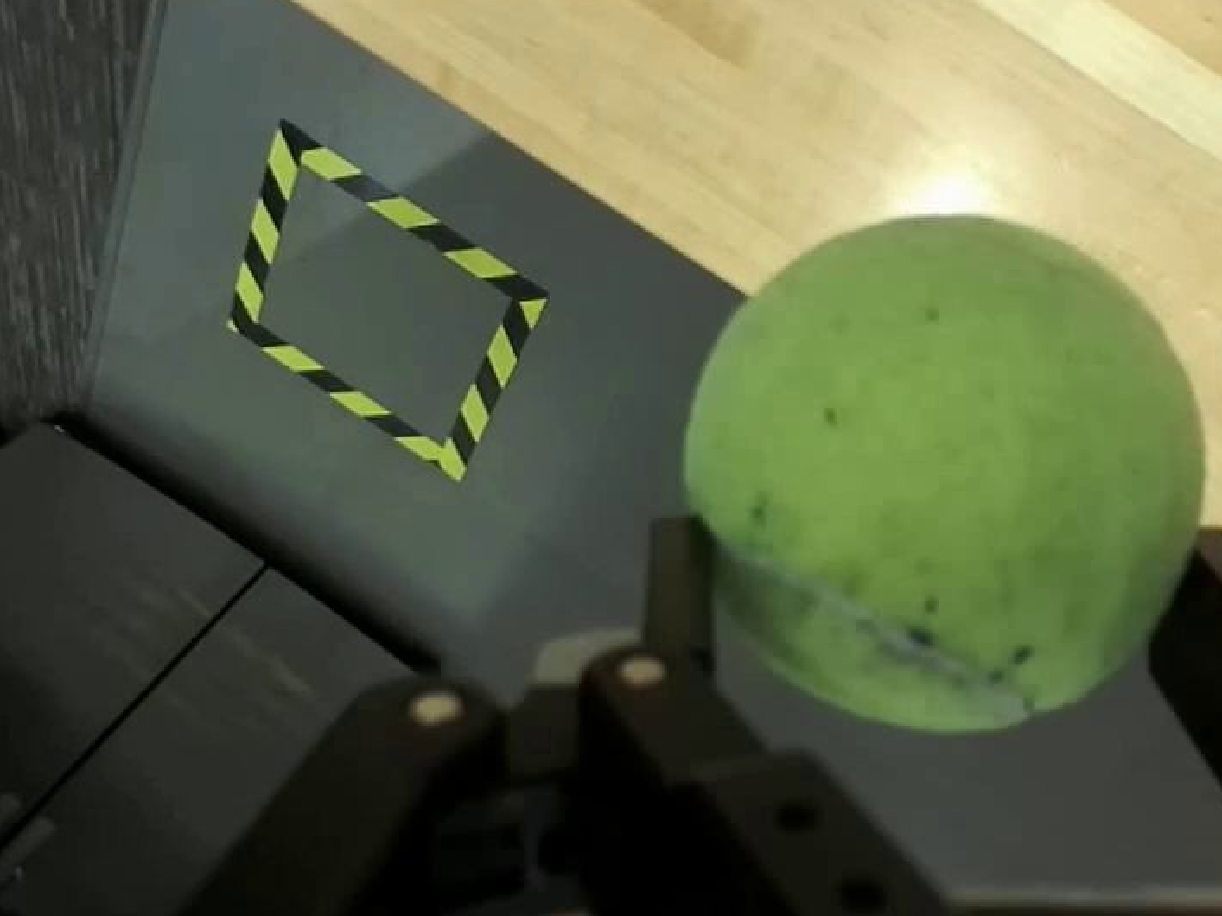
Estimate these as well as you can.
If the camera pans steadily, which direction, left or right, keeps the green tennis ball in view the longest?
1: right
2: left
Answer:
1
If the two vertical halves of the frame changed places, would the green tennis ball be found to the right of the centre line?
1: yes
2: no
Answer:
2
